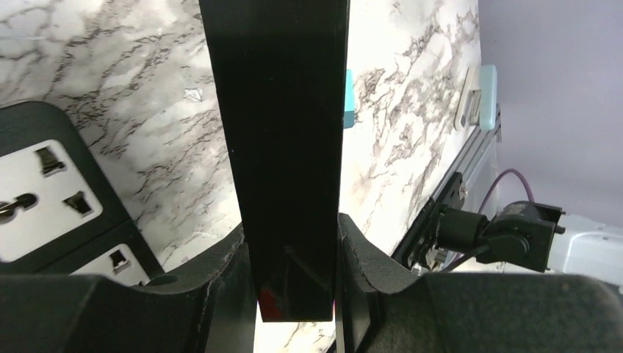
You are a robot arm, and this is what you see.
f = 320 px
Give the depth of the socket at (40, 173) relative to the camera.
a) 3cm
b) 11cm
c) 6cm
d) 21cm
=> b
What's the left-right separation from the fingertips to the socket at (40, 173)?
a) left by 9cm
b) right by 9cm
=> a
